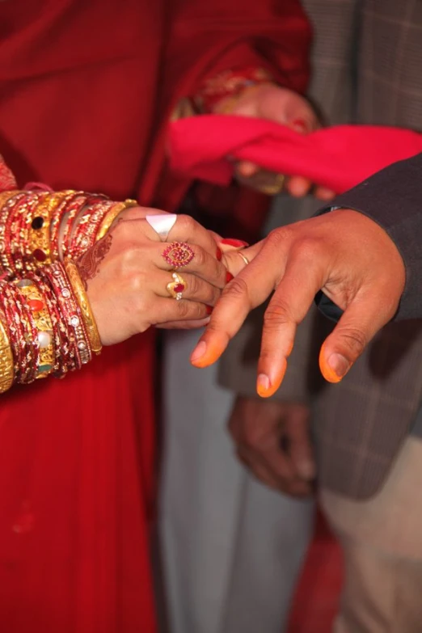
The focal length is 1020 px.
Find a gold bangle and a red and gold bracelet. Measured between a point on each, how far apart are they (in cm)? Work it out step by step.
Gold bangle: at (40, 326), depth ≈ 59.4 cm
Red and gold bracelet: at (69, 312), depth ≈ 59.8 cm
Offset in the image plane ≈ 1.8 cm
Depth offset = 59.8 - 59.4 = 0.4 cm
Total distance = sqrt(offset in the image plane^2 + depth offset^2) = sqrt(1.8^2 + 0.4^2) = 1.8 cm
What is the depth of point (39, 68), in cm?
73.3
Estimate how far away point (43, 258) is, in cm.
65.2
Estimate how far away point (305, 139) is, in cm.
75.5
